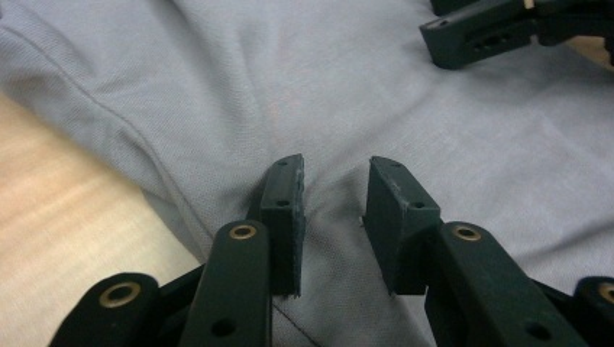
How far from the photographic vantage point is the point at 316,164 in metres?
0.107

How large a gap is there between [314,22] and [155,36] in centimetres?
7.5

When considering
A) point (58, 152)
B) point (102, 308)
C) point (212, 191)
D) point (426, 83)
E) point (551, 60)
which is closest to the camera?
point (102, 308)

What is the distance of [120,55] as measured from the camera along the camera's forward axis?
0.392 ft

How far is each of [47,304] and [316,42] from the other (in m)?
0.141

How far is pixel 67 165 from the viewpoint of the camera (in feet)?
0.379

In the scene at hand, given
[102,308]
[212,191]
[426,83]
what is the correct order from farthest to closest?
[426,83], [212,191], [102,308]

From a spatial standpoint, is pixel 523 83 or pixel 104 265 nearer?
pixel 104 265

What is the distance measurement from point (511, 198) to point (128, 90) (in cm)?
13.8

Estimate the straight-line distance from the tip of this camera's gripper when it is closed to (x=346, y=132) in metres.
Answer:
0.023

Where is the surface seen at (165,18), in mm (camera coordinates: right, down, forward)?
(-62, -69, 138)

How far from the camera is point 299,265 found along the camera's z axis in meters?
0.083

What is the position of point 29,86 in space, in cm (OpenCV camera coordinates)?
(-9.4, -3.0, 10.5)

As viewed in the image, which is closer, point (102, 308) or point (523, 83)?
point (102, 308)

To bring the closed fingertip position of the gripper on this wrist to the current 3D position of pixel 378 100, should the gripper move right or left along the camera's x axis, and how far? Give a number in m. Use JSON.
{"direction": "right", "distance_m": 0.019}

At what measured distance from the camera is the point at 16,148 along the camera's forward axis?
117mm

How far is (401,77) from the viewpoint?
138 millimetres

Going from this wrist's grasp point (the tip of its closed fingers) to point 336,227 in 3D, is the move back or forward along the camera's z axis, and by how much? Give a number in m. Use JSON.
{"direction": "back", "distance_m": 0.017}

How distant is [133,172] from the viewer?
0.317 ft

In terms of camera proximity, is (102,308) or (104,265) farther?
(104,265)

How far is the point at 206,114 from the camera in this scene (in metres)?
0.108

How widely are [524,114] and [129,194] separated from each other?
0.522ft

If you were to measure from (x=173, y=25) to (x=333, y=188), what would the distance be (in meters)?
0.101

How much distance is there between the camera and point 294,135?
0.375 feet

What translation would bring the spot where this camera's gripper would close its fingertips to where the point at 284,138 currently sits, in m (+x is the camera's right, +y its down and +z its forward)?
(-0.018, -0.020, 0.000)

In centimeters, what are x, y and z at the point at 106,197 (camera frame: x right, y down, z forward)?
(-7.1, 0.8, 11.1)

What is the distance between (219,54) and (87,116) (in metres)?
0.051
